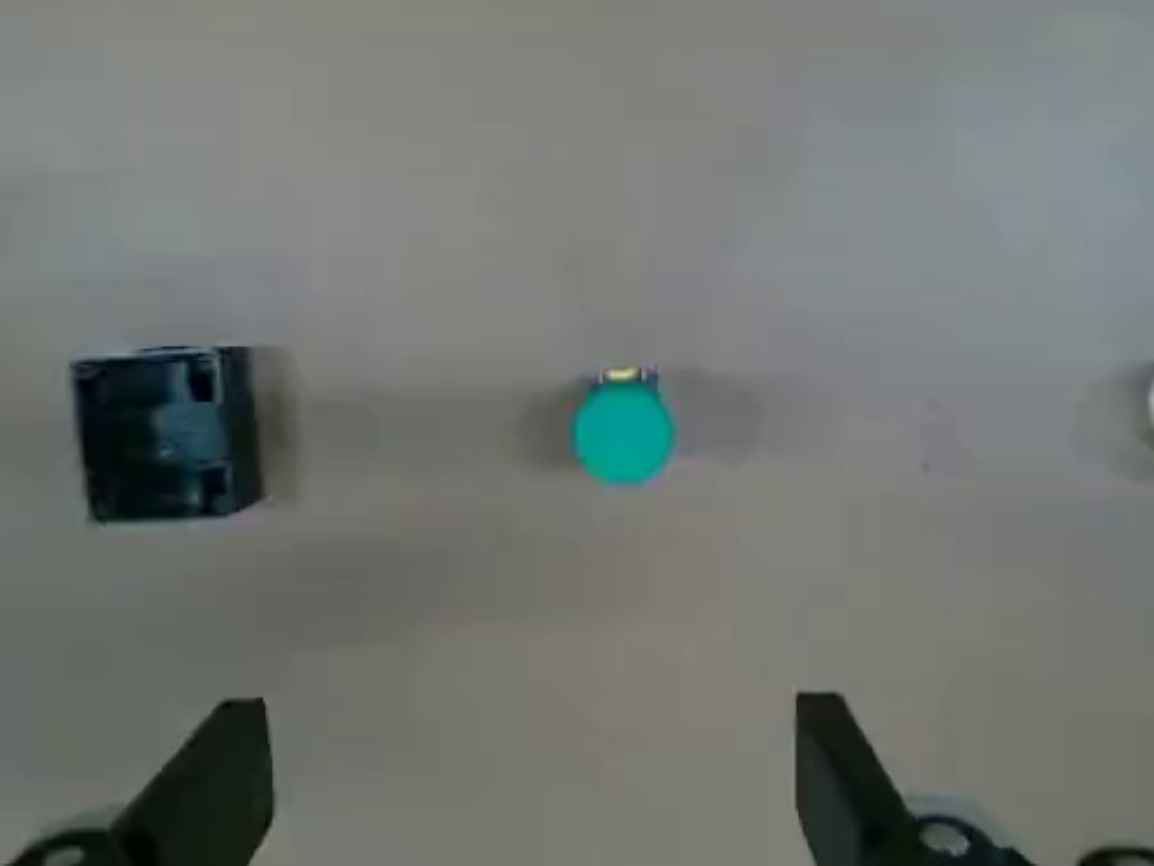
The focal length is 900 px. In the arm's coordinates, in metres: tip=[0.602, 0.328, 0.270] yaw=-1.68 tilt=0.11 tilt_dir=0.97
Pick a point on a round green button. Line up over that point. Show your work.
Round green button: pixel (624, 423)
Spot straight below the gripper: (627, 468)
Offset right in the image ≈ 0.004 m
Offset up in the image ≈ 0.029 m
Image right, in the arm's axes = (cos(yaw), sin(yaw)) = (cos(-1.68), sin(-1.68)) = (-0.109, -0.994)
Image up, in the arm's axes = (-sin(yaw), cos(yaw)) = (0.994, -0.109)
Move = offset right × image right + offset up × image up = 0.004 × (-0.109, -0.994) + 0.029 × (0.994, -0.109) = (0.028, -0.007) m
Goal = tip + move = (0.602, 0.328) + (0.028, -0.007) = (0.630, 0.321) m
Distance to move = √(0.028² + (-0.007)²) = 0.029 m
Lined up already (within 0.02 m)? 0.029 ≥ 0.02, so no
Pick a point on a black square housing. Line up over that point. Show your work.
Black square housing: pixel (167, 416)
Spot straight below the gripper: (627, 468)
Offset right in the image ≈ -0.206 m
Offset up in the image ≈ 0.026 m
Image right, in the arm's axes = (cos(yaw), sin(yaw)) = (cos(-1.68), sin(-1.68)) = (-0.109, -0.994)
Image up, in the arm's axes = (-sin(yaw), cos(yaw)) = (0.994, -0.109)
Move = offset right × image right + offset up × image up = -0.206 × (-0.109, -0.994) + 0.026 × (0.994, -0.109) = (0.048, 0.202) m
Goal = tip + move = (0.602, 0.328) + (0.048, 0.202) = (0.650, 0.530) m
Distance to move = √(0.048² + 0.202²) = 0.208 m
Lined up already (within 0.02 m)? 0.208 ≥ 0.02, so no
